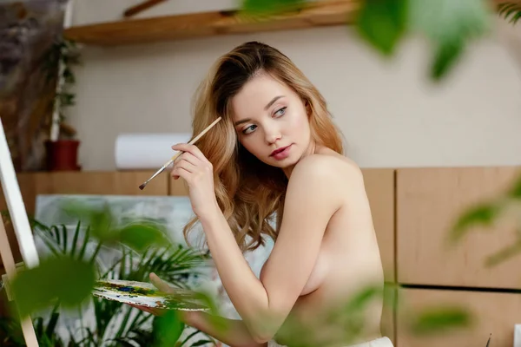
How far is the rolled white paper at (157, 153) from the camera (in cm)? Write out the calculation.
Edges: (115, 140), (190, 139)
True size ≈ 29.6 cm
Size in pixels = √((190 − 115)² + (140 − 139)²) = 75 px
Focal length ≈ 700 px
Distance = focal length × true size / size in pixels = 700 × 29.6 / 75 = 276.3 cm
